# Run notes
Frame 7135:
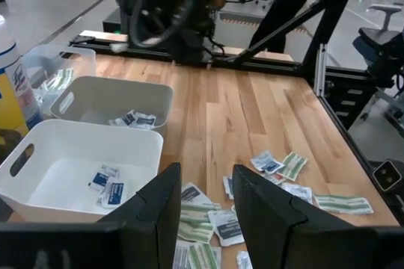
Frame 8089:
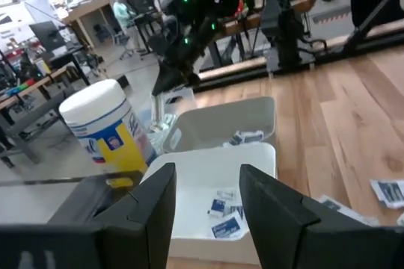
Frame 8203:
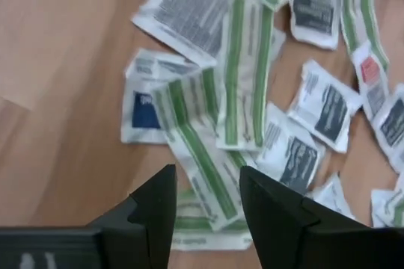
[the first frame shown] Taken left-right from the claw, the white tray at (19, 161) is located 9.5 in to the left.
